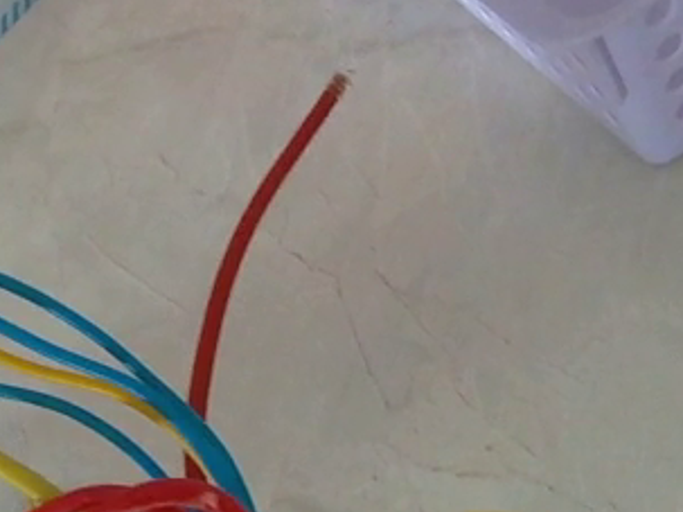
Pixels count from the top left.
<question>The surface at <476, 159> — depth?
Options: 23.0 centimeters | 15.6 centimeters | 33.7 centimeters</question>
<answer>33.7 centimeters</answer>
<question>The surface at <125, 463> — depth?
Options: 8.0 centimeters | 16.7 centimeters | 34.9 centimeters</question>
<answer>34.9 centimeters</answer>
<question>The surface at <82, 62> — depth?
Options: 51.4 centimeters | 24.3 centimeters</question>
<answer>51.4 centimeters</answer>
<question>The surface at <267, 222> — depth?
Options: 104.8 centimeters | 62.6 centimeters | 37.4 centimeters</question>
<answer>37.4 centimeters</answer>
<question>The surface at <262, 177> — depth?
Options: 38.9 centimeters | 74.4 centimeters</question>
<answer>38.9 centimeters</answer>
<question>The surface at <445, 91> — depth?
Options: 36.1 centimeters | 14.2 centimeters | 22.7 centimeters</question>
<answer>36.1 centimeters</answer>
